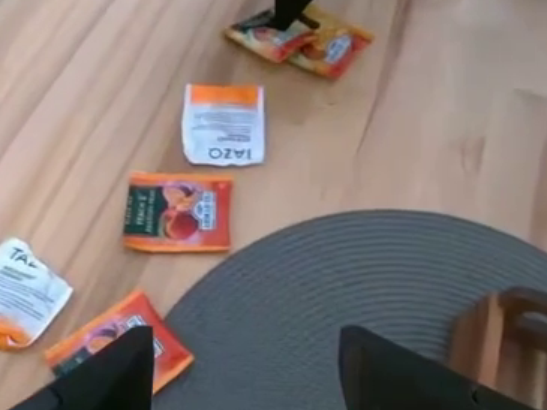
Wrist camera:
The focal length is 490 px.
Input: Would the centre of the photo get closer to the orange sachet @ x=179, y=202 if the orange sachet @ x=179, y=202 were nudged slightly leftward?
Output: No
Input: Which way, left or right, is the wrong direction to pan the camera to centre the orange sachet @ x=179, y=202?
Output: Right
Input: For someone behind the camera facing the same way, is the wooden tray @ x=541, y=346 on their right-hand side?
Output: Yes
